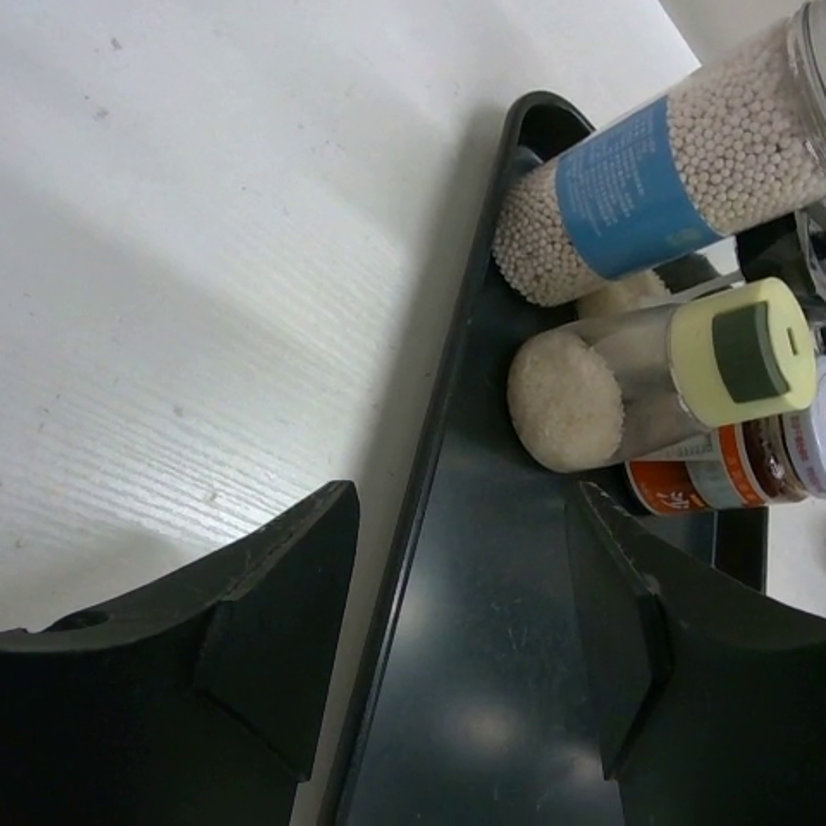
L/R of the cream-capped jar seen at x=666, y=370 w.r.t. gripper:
Right
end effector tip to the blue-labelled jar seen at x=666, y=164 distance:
15 cm
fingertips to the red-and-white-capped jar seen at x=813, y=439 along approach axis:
8 cm
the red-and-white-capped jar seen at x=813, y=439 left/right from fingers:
Right by 13 cm
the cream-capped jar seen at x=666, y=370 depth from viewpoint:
23 cm
